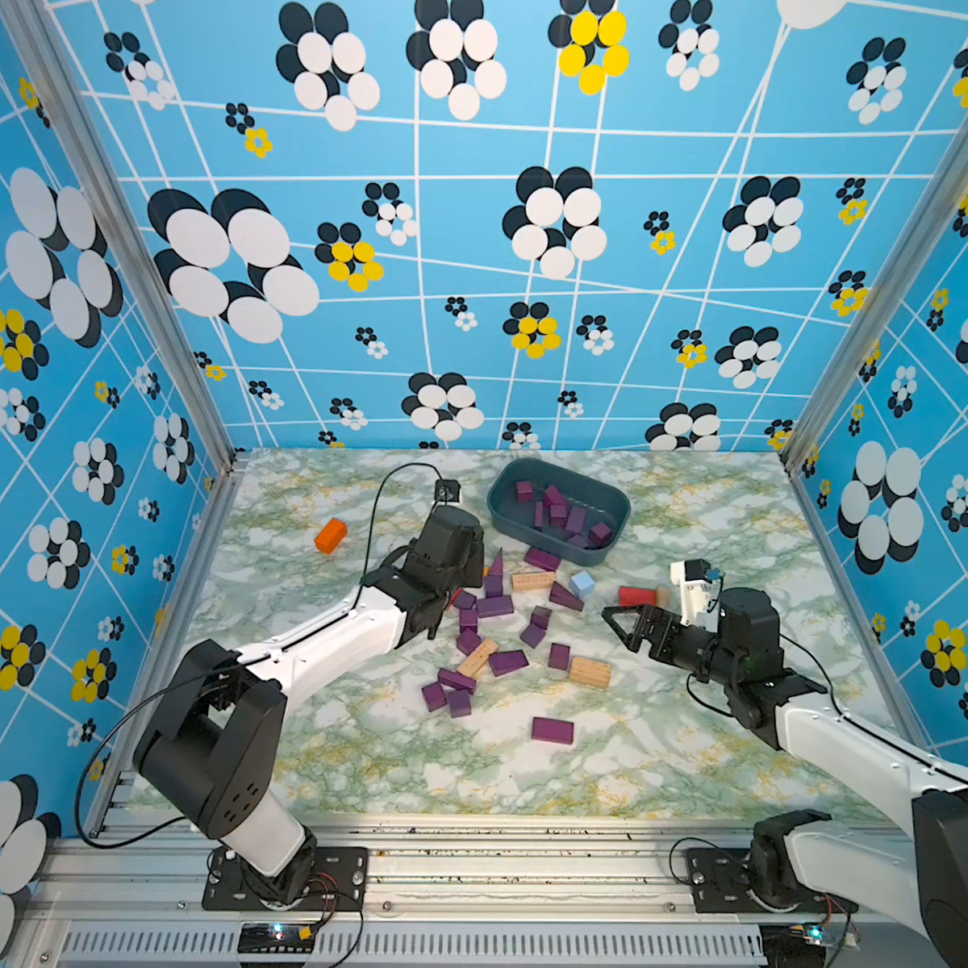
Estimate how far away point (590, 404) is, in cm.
118.0
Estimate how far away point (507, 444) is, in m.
1.264
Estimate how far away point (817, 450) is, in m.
1.192
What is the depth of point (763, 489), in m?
1.176
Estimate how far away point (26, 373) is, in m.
0.725
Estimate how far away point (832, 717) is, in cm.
57.7
